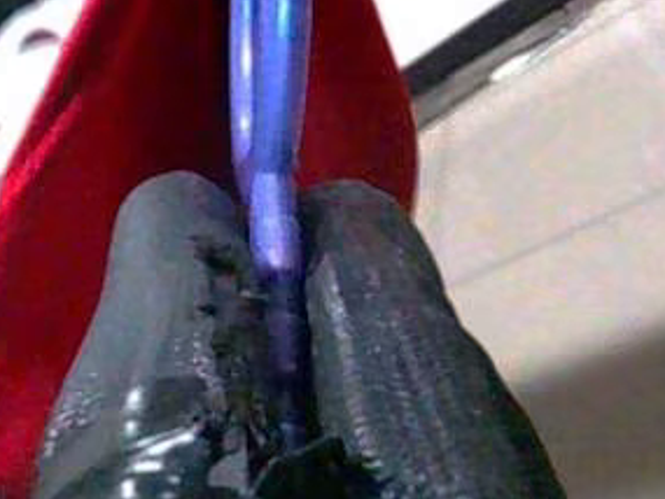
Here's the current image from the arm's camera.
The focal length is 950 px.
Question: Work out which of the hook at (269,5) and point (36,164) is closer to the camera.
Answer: hook at (269,5)

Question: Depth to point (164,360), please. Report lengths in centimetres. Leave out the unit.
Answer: 6.3

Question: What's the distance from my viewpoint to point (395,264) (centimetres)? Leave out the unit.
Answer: 7.8

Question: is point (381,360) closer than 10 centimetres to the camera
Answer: Yes

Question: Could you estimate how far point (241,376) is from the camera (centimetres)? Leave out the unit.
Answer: 6.5

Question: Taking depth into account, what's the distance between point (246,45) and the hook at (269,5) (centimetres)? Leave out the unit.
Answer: 0.7

